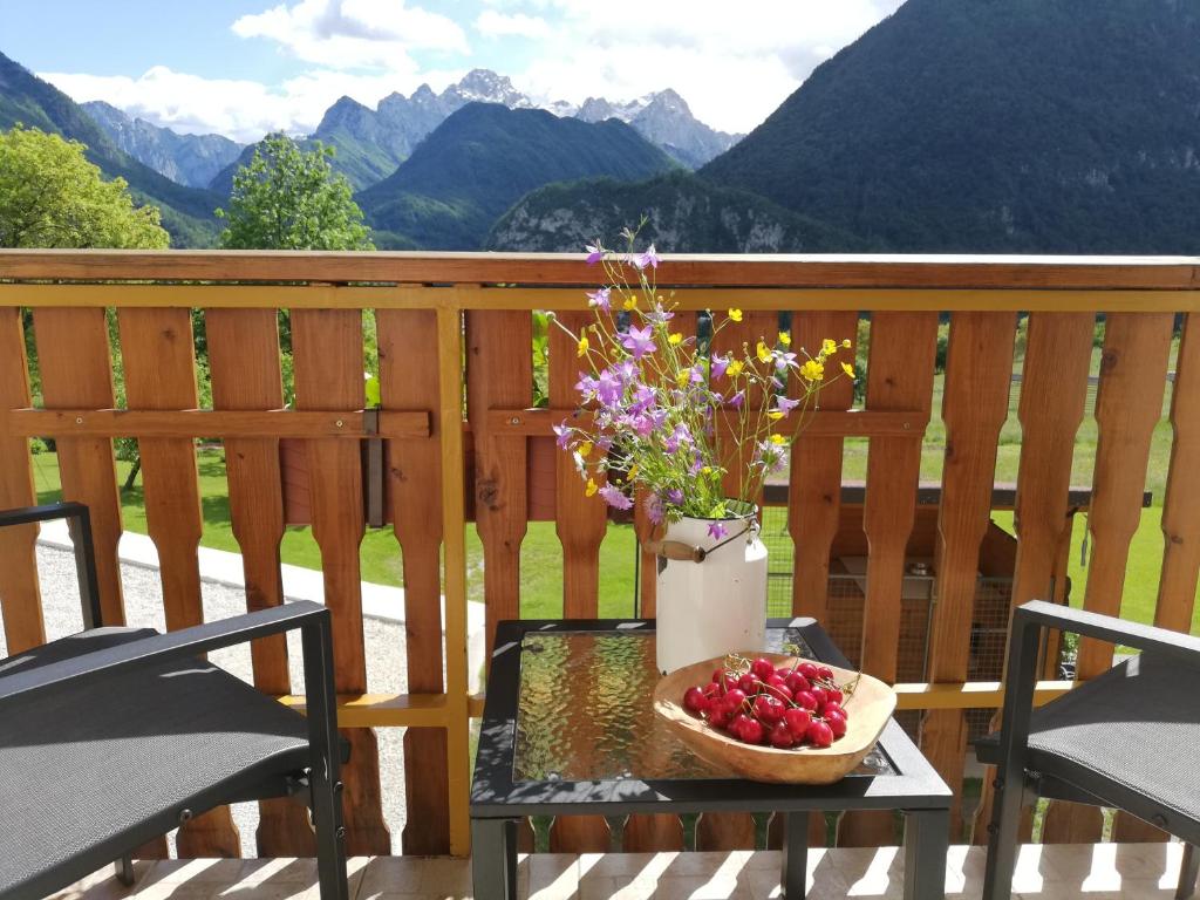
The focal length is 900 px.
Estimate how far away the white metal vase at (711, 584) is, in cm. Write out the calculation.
Opposite edges: (691, 517), (691, 665)
Actual span: about 18.9 cm
Apparent span = 665 - 517 = 148 px
Distance from the camera = focal length * actual span / apparent span = 900 * 18.9 / 148 = 114.9 cm
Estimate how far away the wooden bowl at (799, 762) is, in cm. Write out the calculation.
Opposite edges: (653, 692), (879, 738)
Actual span: about 24.1 cm
Apparent span = sqrt((879 - 653)^2 + (738 - 692)^2) = 231 px
Distance from the camera = focal length * actual span / apparent span = 900 * 24.1 / 231 = 93.9 cm
